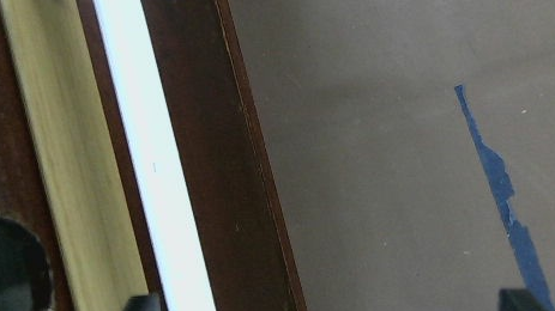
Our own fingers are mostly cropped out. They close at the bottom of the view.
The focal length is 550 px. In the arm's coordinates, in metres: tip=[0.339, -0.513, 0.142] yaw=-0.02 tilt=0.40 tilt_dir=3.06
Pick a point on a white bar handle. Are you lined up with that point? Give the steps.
White bar handle: pixel (138, 154)
Spot straight below the gripper: (414, 198)
Error right in the image ≈ -0.048 m
Error up in the image ≈ 0.046 m
Image right, in the arm's axes = (cos(yaw), sin(yaw)) = (cos(-0.02), sin(-0.02)) = (1.000, -0.020)
Image up, in the arm's axes = (-sin(yaw), cos(yaw)) = (0.020, 1.000)
Move = error right × image right + error up × image up = -0.048 × (1.000, -0.020) + 0.046 × (0.020, 1.000) = (-0.047, 0.047) m
New position = tip + move = (0.339, -0.513) + (-0.047, 0.047) = (0.292, -0.466) m
Distance to move = √((-0.047)² + 0.047²) = 0.066 m
Lined up (within 0.02 m)? 0.066 ≥ 0.02, so no
